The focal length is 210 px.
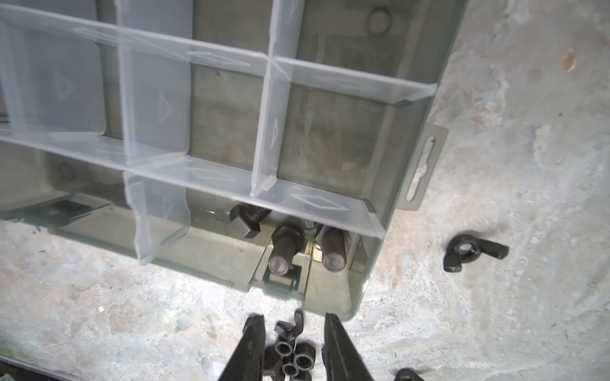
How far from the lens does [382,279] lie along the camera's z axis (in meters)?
0.18

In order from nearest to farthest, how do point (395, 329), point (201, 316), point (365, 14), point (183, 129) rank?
point (365, 14), point (183, 129), point (395, 329), point (201, 316)

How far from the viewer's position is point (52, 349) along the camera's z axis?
0.871 ft

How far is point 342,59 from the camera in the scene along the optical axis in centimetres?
14.2

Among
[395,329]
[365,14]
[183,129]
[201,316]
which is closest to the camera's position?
[365,14]

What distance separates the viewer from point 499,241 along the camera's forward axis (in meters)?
0.16

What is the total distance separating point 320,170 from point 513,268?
161mm

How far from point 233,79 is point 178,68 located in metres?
0.04

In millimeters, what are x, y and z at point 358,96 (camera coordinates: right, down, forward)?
(34, -57, 144)

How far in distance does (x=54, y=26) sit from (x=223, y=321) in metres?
0.24

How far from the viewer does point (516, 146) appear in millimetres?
146

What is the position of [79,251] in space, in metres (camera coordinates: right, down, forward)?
(-0.242, 0.061, 0.216)

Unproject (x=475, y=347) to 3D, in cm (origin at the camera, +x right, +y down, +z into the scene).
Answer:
(14.9, 12.8, 18.7)

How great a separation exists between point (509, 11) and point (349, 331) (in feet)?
0.79

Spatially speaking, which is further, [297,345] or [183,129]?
[297,345]

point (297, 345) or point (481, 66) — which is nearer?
point (481, 66)

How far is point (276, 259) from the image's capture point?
0.14 m

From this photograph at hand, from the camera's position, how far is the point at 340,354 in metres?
0.07

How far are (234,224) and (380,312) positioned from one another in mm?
147

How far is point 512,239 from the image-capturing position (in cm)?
16.1

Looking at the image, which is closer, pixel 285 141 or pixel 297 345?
pixel 285 141

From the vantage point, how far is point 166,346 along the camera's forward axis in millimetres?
237

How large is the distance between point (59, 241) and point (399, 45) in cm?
35.8
